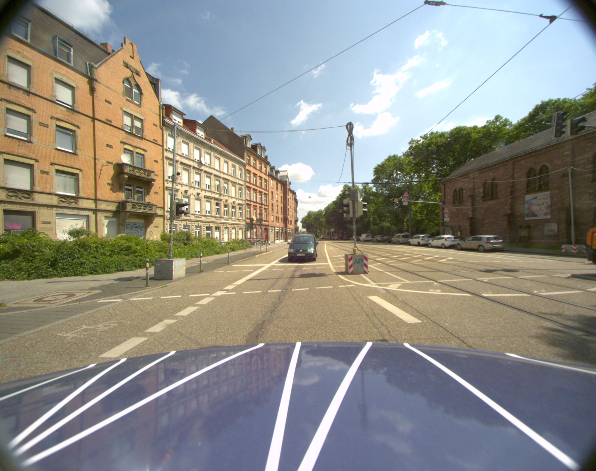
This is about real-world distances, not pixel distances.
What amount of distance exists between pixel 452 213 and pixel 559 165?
12308 mm

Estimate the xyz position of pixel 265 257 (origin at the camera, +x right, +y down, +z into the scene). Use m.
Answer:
(-2.70, 1.64, 17.02)

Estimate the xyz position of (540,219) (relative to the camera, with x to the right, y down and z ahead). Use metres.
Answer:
(23.76, -1.84, 20.59)

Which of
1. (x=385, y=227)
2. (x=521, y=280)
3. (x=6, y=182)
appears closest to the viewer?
(x=521, y=280)

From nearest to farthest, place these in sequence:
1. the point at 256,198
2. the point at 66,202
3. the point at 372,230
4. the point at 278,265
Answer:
the point at 278,265 → the point at 66,202 → the point at 256,198 → the point at 372,230

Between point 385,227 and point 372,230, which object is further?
point 372,230

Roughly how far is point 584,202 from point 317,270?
24.9m

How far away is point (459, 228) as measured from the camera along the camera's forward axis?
97.4 ft

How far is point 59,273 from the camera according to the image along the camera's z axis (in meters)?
8.15

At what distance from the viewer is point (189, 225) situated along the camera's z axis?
2660 cm

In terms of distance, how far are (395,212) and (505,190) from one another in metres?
24.4

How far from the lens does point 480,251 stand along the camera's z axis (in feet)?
61.4

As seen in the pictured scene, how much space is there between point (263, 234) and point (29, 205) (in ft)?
102

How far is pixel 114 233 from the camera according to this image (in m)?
19.1

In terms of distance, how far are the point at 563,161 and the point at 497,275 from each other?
21300 millimetres

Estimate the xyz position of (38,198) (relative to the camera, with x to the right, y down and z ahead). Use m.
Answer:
(-18.39, -2.81, 14.79)

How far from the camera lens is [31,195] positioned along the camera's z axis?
14496 millimetres

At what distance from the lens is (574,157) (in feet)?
59.7

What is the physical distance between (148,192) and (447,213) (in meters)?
34.5

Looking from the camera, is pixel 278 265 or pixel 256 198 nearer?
pixel 278 265

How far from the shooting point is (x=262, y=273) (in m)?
9.81

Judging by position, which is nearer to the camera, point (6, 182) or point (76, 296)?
point (76, 296)

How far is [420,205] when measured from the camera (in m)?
52.1
